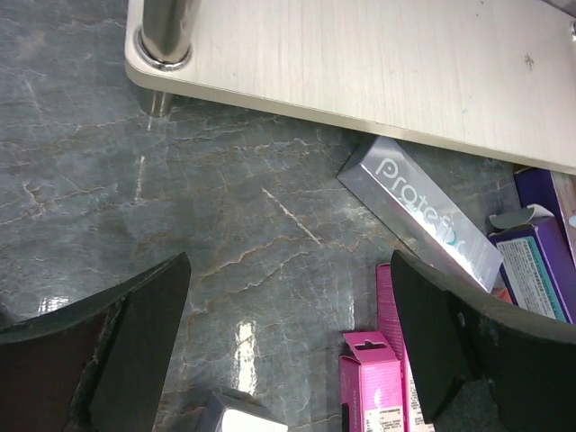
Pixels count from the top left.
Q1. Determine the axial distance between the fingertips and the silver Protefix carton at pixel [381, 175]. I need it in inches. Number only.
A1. 5

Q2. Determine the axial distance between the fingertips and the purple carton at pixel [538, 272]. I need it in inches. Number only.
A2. 4

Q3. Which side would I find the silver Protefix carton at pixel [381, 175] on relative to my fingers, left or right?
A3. right

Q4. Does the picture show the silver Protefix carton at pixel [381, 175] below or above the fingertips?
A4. above

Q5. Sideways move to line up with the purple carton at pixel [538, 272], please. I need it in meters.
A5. right by 0.25

